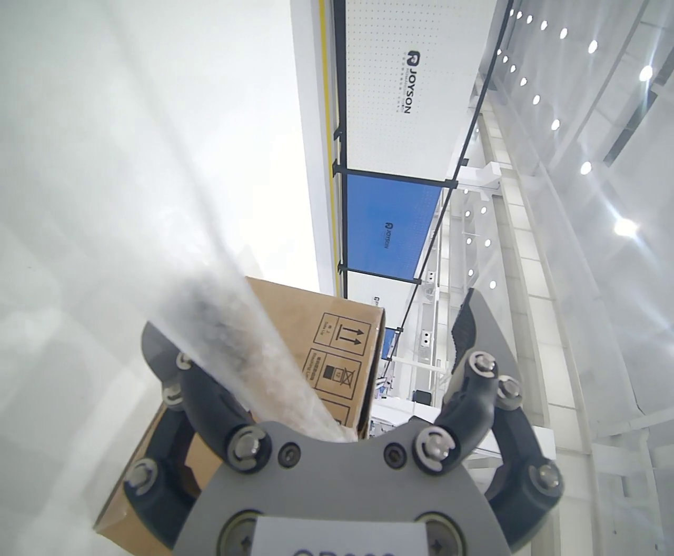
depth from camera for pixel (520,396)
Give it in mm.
77
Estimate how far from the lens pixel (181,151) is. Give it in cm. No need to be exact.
18
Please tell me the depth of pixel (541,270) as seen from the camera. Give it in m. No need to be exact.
4.85
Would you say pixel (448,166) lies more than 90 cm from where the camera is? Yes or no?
Yes.
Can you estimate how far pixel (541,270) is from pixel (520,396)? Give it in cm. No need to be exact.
618
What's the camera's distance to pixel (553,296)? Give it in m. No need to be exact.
4.64
